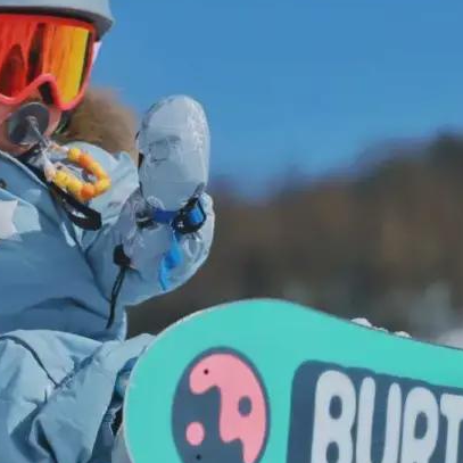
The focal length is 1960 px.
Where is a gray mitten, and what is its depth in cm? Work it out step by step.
Location: (173, 153)
Edge pixels: (170, 211), (178, 94)
Span in pixels = √((178 − 170)² + (211 − 94)²) = 117 px
Real span ≈ 10.8 cm
Distance = focal length × real span ÷ span in pixels = 1960 × 10.8 ÷ 117 = 180.9 cm
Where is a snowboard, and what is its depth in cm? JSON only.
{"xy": [338, 418], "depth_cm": 173.9}
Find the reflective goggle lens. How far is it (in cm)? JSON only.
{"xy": [24, 55], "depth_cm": 203.5}
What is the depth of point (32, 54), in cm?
203.8
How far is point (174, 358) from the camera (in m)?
1.645
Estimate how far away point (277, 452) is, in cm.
168.4
